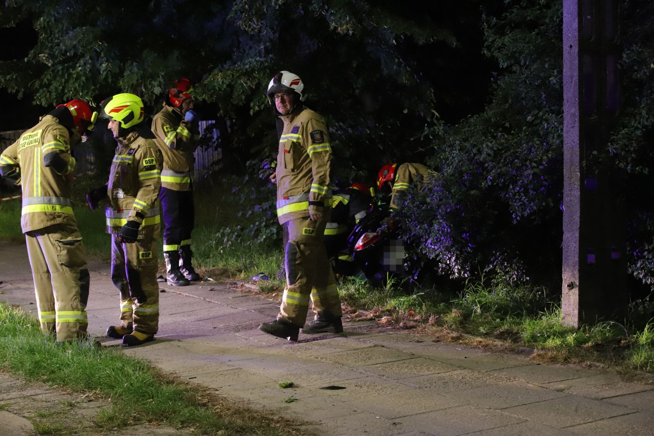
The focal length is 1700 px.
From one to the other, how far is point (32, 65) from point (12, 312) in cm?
1356

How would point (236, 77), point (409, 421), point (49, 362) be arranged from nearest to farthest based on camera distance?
point (409, 421) < point (49, 362) < point (236, 77)

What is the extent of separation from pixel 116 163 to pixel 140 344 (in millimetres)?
1468

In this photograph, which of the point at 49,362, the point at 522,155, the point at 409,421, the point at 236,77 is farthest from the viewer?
the point at 236,77

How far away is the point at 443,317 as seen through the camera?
48.7 ft

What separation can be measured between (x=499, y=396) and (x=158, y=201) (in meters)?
4.93

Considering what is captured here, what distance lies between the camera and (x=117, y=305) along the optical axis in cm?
1711

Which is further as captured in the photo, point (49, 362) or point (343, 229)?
point (343, 229)

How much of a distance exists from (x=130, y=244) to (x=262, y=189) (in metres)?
9.51

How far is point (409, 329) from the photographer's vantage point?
14.6 meters

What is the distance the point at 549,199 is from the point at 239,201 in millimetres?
8762

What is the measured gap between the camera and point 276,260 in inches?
811

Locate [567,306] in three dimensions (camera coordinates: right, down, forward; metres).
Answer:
(1.91, 0.70, 13.54)

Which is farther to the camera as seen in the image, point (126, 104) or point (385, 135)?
point (385, 135)

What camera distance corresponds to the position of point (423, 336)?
14.0 m

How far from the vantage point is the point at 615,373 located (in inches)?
453

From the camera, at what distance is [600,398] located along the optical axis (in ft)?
34.1

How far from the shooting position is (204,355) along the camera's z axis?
1277cm

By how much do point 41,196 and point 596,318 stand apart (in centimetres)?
443

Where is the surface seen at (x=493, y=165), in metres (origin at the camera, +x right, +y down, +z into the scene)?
(1.52, -0.48, 15.57)

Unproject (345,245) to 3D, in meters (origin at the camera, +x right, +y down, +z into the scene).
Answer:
(0.19, 0.29, 18.00)

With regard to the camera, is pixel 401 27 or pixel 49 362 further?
pixel 401 27

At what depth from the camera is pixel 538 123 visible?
17.0 m
